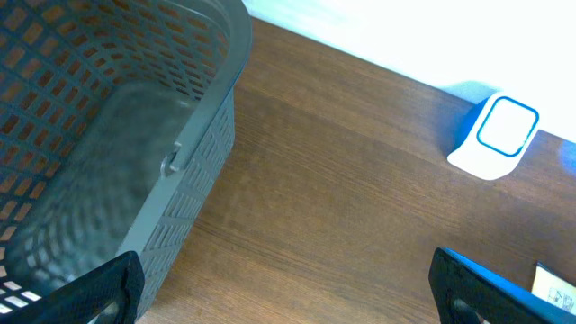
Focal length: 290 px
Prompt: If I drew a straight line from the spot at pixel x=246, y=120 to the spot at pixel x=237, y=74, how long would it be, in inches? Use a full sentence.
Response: The direct distance between the spot at pixel x=246, y=120 and the spot at pixel x=237, y=74 works out to 11.7in.

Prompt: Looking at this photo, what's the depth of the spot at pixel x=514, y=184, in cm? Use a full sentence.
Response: The estimated depth of the spot at pixel x=514, y=184 from the camera is 52.9cm.

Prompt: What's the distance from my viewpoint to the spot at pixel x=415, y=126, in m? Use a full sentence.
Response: Along the camera's viewing axis, the spot at pixel x=415, y=126 is 0.552m out.

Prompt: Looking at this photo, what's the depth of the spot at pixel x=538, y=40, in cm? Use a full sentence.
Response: Relative to the camera, the spot at pixel x=538, y=40 sits at a depth of 41.3cm.

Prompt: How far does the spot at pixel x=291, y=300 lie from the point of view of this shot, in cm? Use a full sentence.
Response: From the lens, the spot at pixel x=291, y=300 is about 46.6cm away.

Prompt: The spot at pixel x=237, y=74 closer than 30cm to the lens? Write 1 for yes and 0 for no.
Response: 1

